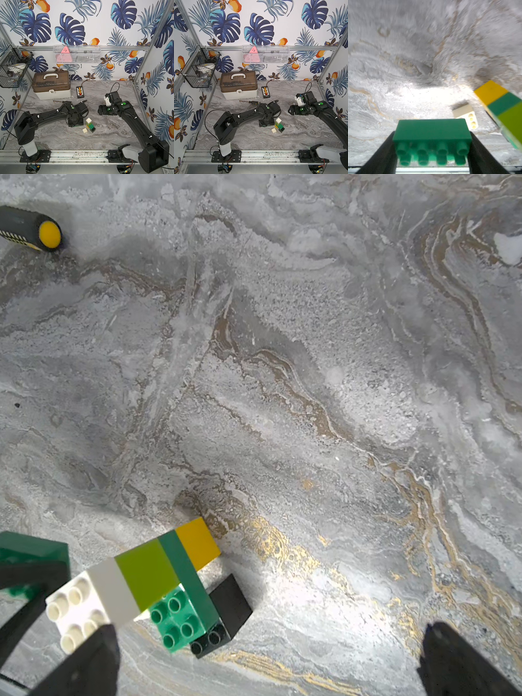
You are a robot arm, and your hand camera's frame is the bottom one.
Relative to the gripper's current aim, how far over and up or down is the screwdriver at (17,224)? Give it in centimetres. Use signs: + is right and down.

-21.8, -11.1

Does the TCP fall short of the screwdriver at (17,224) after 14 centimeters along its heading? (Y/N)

Y

